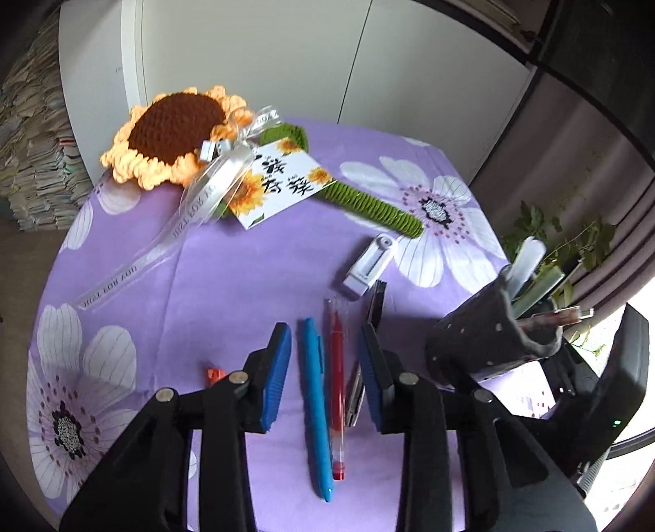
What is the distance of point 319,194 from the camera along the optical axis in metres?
0.262

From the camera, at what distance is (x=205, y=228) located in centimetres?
22.1

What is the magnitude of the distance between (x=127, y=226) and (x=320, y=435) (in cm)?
26.9

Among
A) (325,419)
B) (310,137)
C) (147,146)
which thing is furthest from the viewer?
(310,137)

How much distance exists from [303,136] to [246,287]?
22.4 cm

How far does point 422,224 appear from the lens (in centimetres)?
25.8

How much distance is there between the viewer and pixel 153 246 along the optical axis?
0.644 ft

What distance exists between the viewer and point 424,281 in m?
0.239

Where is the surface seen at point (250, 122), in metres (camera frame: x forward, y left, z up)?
(0.245, 0.091, 0.168)

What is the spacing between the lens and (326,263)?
227 millimetres

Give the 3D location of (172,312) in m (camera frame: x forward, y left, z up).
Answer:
(0.171, 0.125, -0.036)

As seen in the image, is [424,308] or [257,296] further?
[424,308]

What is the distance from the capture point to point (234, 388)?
2.87 inches

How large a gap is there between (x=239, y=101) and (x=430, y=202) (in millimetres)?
299

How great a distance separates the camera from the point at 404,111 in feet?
1.837

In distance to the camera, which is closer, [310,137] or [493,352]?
[493,352]

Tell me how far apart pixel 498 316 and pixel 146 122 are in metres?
0.378
